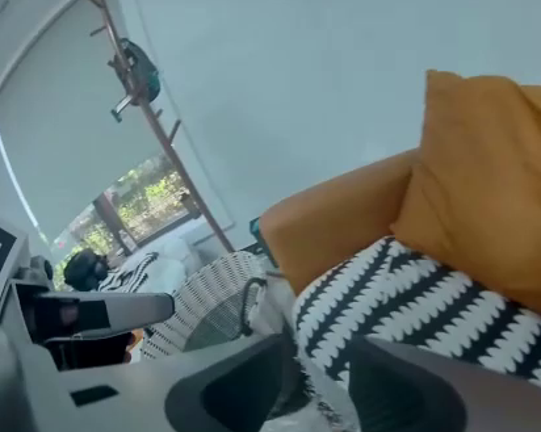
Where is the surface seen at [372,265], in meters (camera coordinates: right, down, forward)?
(0.192, 0.094, 0.336)

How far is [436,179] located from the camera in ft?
0.842

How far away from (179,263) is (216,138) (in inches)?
27.18

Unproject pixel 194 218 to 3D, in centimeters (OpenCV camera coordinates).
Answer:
(-58.1, 1.4, 153.5)

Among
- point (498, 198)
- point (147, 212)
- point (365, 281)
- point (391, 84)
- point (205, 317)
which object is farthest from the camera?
point (147, 212)

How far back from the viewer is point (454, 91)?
8.66 inches

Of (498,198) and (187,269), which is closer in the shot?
(498,198)

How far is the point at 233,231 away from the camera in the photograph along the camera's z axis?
1.348 metres

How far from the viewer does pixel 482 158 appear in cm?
18.1

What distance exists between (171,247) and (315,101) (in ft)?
3.692

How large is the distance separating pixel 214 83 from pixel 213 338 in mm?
1150

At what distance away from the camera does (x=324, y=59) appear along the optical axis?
2.651 feet

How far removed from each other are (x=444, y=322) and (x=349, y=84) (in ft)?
3.378

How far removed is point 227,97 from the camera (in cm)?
100.3

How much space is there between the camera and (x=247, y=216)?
1.297 m

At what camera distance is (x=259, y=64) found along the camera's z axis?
35.29 inches

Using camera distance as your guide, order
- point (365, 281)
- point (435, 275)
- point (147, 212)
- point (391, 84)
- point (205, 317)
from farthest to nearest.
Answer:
point (147, 212), point (391, 84), point (205, 317), point (365, 281), point (435, 275)

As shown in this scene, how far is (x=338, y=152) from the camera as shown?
1025 mm

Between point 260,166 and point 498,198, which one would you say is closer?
point 498,198

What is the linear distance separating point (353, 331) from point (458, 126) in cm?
37.2

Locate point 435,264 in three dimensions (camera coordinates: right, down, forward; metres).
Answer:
(0.281, 0.080, 0.261)

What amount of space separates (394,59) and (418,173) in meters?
0.835

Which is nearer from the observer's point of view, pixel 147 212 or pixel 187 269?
pixel 187 269
